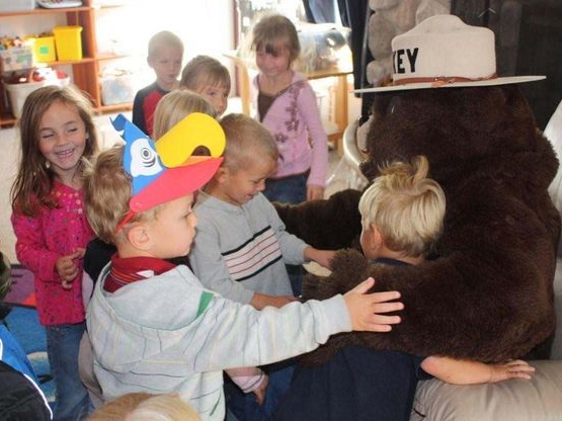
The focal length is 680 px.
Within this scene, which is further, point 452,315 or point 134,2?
point 134,2

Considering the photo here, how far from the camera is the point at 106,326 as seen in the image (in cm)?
122

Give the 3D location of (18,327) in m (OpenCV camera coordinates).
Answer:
(-1.06, 0.47, 2.75)

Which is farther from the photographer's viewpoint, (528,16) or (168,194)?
(528,16)

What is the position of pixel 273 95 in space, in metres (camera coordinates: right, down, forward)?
(-0.03, -0.45, 2.69)

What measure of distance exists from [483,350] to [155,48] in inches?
74.8

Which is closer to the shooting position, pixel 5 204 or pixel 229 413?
pixel 229 413

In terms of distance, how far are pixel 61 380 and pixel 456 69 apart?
4.48 feet

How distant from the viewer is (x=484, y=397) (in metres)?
1.32

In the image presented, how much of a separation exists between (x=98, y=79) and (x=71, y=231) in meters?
4.18

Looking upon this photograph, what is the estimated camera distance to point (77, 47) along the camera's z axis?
5528 millimetres

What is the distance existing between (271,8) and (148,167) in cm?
402

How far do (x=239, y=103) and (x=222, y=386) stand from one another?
4894 mm

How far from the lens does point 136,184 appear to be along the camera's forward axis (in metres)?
1.16

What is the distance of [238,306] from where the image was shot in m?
1.20

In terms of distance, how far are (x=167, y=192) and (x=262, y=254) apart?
614 millimetres

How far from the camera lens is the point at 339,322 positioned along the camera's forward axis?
120 centimetres

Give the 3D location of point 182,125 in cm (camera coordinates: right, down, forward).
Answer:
(-18, -15, 122)

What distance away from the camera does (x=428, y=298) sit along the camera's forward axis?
130cm

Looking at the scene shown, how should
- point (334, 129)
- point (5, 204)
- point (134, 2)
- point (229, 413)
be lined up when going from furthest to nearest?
point (134, 2), point (334, 129), point (5, 204), point (229, 413)

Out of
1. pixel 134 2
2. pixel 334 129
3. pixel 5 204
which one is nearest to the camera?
pixel 5 204

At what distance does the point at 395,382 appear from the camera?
4.45 ft

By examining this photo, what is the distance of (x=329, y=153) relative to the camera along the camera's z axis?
4.78 m
